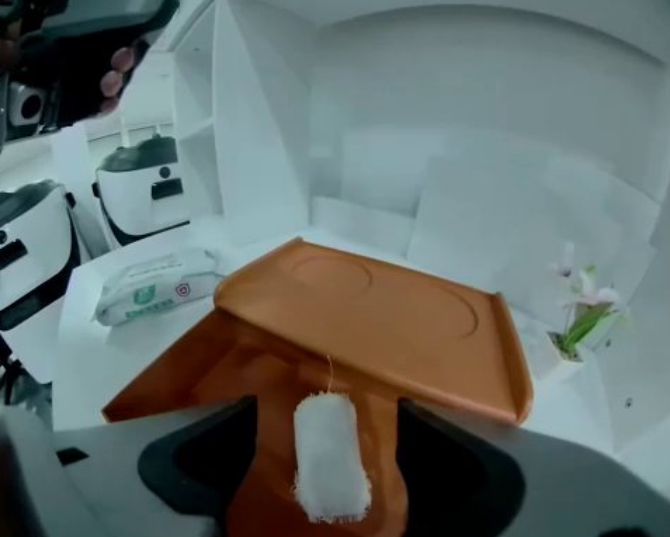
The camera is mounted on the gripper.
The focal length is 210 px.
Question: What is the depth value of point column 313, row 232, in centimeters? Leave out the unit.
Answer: 53.3

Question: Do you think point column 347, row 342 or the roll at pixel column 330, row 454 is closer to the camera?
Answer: roll at pixel column 330, row 454

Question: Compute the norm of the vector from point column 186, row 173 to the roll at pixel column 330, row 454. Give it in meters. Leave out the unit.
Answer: 0.679

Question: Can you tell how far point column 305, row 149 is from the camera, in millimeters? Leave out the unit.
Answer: 471

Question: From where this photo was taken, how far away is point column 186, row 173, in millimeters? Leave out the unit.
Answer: 492

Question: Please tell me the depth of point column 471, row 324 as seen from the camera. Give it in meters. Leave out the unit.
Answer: 0.164

